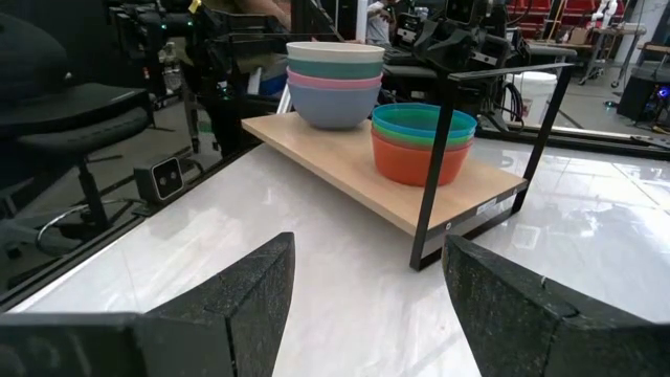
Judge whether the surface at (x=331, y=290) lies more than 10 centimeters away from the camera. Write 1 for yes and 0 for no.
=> 1
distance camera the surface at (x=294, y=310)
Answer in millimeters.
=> It's about 288 millimeters away.
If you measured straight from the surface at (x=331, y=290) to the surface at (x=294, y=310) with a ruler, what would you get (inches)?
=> Best guess: 1.6 inches.
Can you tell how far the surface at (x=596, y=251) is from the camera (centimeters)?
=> Approximately 37.6 centimeters.
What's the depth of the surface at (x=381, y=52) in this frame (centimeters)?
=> 49.4 centimeters or so.
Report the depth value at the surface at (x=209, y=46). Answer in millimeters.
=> 776 millimeters or so.
